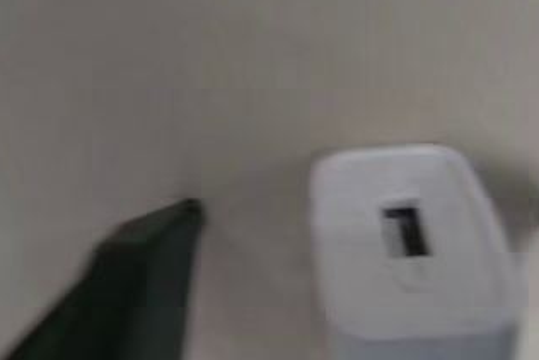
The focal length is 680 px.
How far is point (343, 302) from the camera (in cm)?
8.3
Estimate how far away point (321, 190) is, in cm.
9.4
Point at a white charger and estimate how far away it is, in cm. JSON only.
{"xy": [415, 306], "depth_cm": 8.2}
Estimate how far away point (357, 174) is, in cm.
9.5
